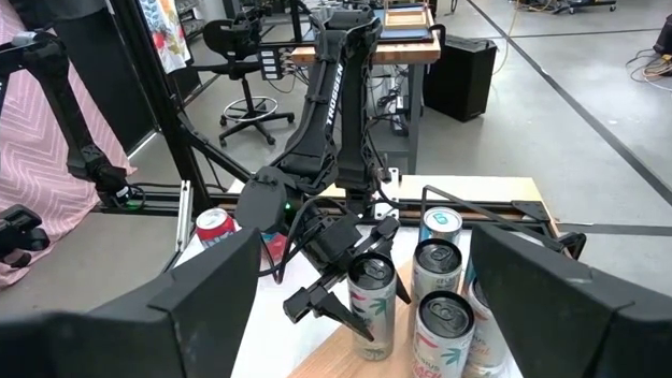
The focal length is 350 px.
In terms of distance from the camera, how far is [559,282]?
0.228 ft

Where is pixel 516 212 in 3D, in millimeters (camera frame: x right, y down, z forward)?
(386, 49, 742)

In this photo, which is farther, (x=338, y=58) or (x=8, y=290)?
(x=8, y=290)

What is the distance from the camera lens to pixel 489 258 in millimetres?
95

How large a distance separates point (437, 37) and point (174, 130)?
1.850 metres

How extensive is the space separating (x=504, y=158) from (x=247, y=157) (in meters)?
1.822

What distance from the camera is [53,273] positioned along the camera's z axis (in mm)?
1810

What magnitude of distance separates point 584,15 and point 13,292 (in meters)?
6.854

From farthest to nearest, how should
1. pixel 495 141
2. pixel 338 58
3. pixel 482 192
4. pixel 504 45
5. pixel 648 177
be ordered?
pixel 504 45, pixel 495 141, pixel 648 177, pixel 482 192, pixel 338 58

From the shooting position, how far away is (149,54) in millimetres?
614

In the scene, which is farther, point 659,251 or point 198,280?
point 659,251

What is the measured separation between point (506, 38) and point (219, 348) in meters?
5.209

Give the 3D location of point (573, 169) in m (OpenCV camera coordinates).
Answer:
(1.496, -0.125, 2.180)

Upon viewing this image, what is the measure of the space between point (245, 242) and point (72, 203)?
2567 mm

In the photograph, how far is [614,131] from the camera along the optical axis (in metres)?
2.484

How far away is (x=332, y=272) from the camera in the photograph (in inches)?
17.10

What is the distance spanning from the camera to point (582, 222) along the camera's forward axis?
1808 millimetres

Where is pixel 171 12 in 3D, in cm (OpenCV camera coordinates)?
(-164.9, -177.1, 340.8)

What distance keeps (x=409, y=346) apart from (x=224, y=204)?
0.565 meters

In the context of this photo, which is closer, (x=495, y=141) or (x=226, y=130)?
(x=495, y=141)

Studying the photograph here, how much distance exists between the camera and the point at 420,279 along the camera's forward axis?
0.407 metres

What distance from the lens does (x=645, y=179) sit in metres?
2.044

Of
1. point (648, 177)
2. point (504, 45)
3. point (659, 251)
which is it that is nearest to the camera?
point (659, 251)
